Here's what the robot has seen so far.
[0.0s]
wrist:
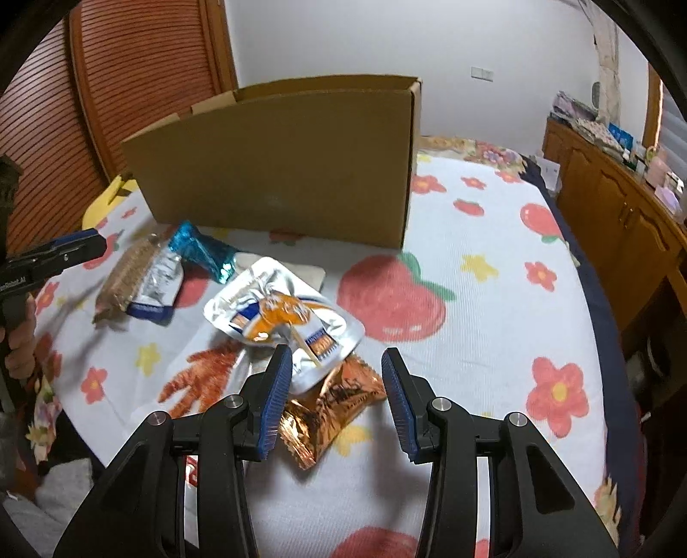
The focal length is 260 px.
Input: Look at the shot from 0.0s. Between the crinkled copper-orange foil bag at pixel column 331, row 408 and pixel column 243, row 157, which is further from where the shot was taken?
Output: Pixel column 243, row 157.
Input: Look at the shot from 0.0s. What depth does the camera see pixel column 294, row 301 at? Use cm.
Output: 15.3 cm.
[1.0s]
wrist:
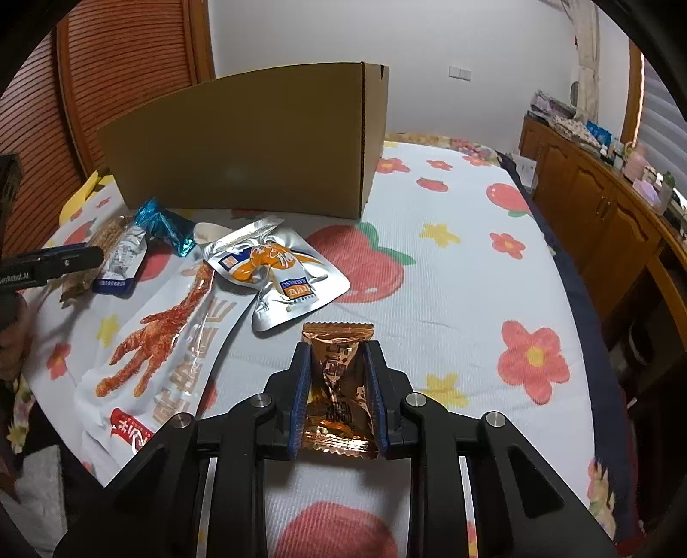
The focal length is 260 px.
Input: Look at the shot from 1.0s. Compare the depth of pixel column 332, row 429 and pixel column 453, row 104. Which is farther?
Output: Pixel column 453, row 104.
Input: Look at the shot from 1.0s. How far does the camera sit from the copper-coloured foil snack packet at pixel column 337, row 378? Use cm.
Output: 11.2 cm.
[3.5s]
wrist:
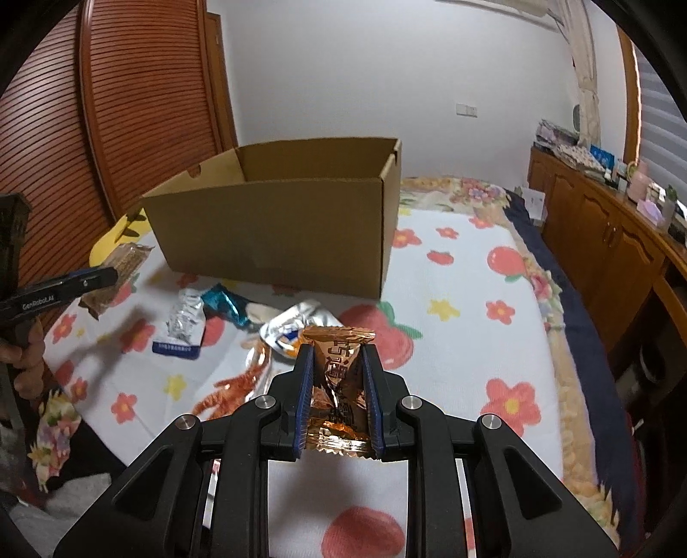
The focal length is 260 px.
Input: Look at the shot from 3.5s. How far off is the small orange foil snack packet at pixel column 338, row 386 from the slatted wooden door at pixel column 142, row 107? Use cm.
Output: 118.2 cm.
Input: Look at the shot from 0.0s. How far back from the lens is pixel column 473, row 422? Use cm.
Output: 7.1 cm.
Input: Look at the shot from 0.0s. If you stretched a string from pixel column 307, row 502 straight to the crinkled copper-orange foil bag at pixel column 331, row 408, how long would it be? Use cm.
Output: 5.2 cm.
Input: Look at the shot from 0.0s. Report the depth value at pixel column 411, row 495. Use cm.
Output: 9.3 cm.
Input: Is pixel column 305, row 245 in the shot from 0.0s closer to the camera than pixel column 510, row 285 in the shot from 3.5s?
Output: Yep.
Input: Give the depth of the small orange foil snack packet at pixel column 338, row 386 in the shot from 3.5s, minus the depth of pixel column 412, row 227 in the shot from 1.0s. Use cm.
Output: -9.1 cm.
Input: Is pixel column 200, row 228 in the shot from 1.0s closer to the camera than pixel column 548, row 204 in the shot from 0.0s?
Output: Yep.
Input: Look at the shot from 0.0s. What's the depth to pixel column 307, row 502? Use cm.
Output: 9.4 cm.
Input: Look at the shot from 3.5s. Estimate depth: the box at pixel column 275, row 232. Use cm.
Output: 24.2 cm.
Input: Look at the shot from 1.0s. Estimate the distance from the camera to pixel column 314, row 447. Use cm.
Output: 8.9 cm.
